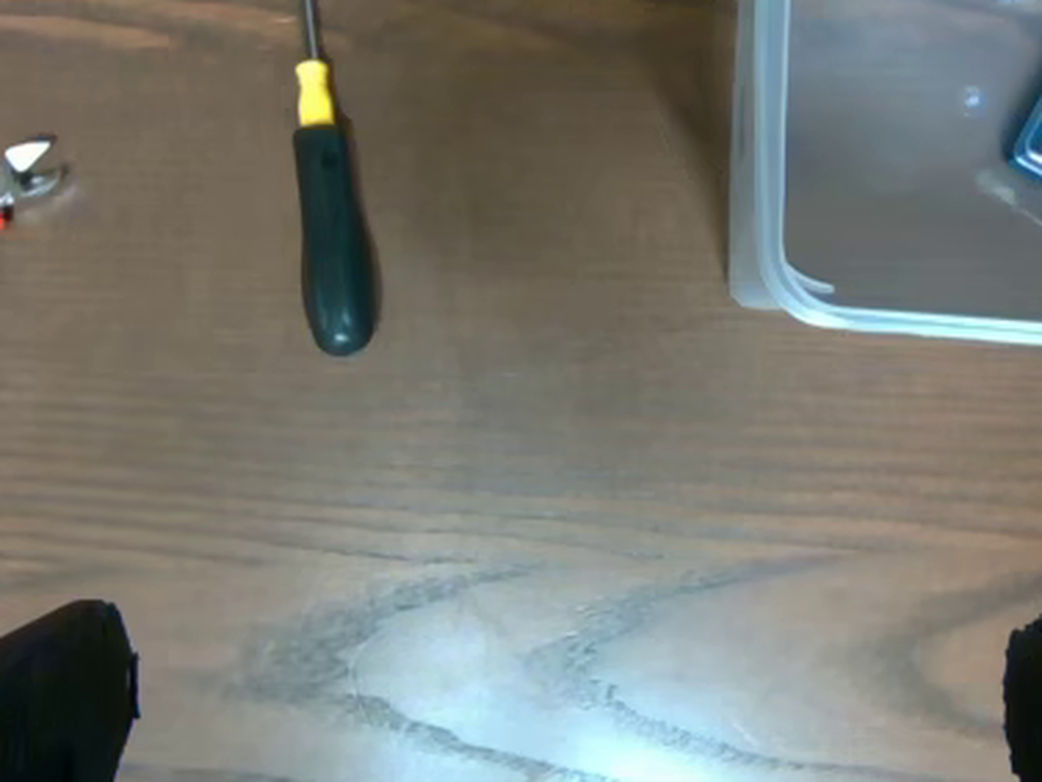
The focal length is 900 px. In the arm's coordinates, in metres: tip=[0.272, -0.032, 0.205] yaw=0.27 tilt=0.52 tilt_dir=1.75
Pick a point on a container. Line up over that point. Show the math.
Container: at (902, 233)
Where the gripper would land: (536, 479)
Offset right in the image ≈ 0.129 m
Offset up in the image ≈ 0.088 m
Image right, in the arm's axes = (cos(yaw), sin(yaw)) = (cos(0.27), sin(0.27)) = (0.964, 0.267)
Image up, in the arm's axes = (-sin(yaw), cos(yaw)) = (-0.267, 0.964)
Move = offset right * image right + offset up * image up = 0.129 * (0.964, 0.267) + 0.088 * (-0.267, 0.964) = (0.101, 0.119) m
Goal = tip + move = (0.272, -0.032) + (0.101, 0.119) = (0.373, 0.087) m
Distance to move = sqrt(0.101^2 + 0.119^2) = 0.156 m
Lined up before the move (within 0.02 m)? 0.156 >= 0.02, so no
